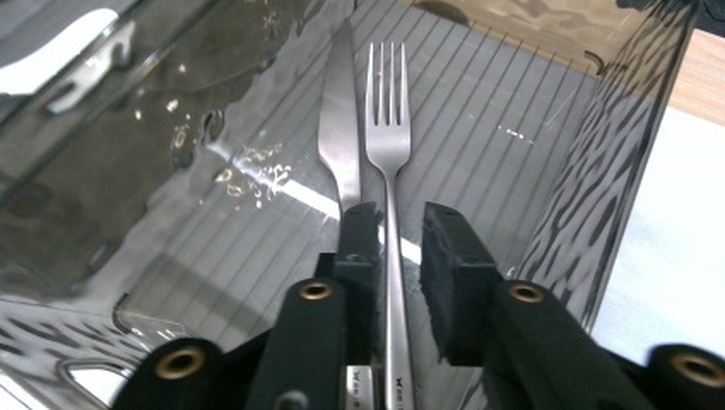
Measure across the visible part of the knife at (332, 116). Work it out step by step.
Physical size ≈ 1.9 cm
Opposite edges: (320, 117), (356, 115)
Size in pixels = √((356 - 320)² + (117 - 115)²) = 36 px
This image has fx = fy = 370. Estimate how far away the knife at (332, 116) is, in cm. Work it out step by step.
Distance from the camera = focal length × physical size / size in pixels = 370 × 1.9 / 36 = 19.5 cm
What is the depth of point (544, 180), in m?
0.187
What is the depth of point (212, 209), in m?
0.182
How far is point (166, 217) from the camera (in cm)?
17.2
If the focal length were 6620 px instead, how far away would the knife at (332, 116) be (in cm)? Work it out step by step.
Distance from the camera = focal length × physical size / size in pixels = 6620 × 1.9 / 36 = 349.4 cm
